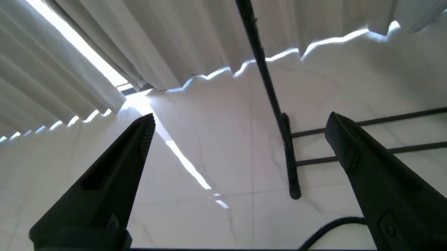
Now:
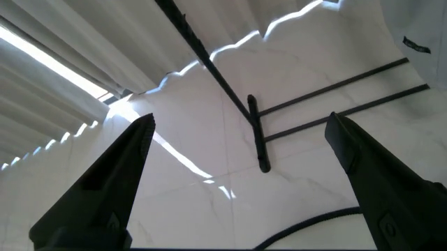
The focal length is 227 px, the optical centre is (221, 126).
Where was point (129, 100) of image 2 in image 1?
[148, 95]
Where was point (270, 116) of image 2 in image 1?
[304, 140]
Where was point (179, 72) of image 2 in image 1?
[206, 76]
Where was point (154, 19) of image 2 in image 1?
[195, 18]
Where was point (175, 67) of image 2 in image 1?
[204, 70]
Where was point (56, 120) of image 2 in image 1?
[68, 102]
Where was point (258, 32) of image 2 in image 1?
[296, 50]
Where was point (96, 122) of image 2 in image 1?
[109, 111]
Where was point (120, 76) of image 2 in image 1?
[146, 69]
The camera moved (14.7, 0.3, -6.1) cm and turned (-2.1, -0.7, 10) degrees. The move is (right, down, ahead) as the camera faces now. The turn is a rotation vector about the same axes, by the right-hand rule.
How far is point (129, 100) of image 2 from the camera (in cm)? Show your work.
Match in image 1: (148, 95)
Lens distortion: small
Without the rotation = (148, 95) rotated by (2.1, 0.7, -10) degrees = (146, 100)
Shift in x = 146 - 129 = 17 px
Pixels from centre = 146 - 221 = -75 px
Depth = (focal length × move right - pixels from centre × move ahead) / shift = (227 × 14.7 - (-75) × (-6.1)) / 17 = (3336.9 - 457.5) / 17 = 2879.4 / 17 = 169.4 cm
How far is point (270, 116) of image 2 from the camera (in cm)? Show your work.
Match in image 1: (304, 140)
Lens distortion: small
Without the rotation = (304, 140) rotated by (2.1, 0.7, -10) degrees = (308, 117)
Shift in x = 308 - 270 = 38 px
Pixels from centre = 308 - 221 = 87 px
Depth = (focal length × move right - pixels from centre × move ahead) / shift = (227 × 14.7 - 87 × (-6.1)) / 38 = (3336.9 - (-530.7)) / 38 = 3867.6 / 38 = 101.8 cm
